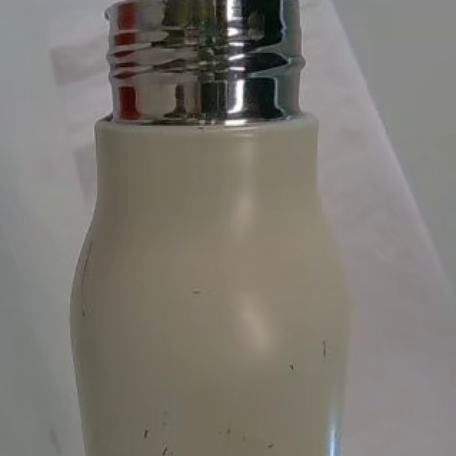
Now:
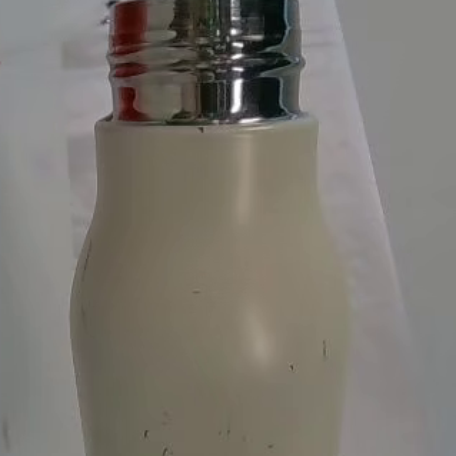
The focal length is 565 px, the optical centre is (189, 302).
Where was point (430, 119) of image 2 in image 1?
[434, 57]
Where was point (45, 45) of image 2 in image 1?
[35, 66]
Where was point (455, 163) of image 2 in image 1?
out of view
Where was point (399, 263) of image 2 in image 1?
[427, 210]
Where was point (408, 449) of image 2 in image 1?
out of view
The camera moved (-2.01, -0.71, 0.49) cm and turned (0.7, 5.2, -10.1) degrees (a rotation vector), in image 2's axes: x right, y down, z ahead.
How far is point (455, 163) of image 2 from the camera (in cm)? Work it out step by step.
Match in image 1: out of view, so can't triangulate
Estimated depth ~ 63.3 cm
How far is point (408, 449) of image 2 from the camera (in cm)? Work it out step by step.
Match in image 1: out of view, so can't triangulate
Estimated depth ~ 50.2 cm
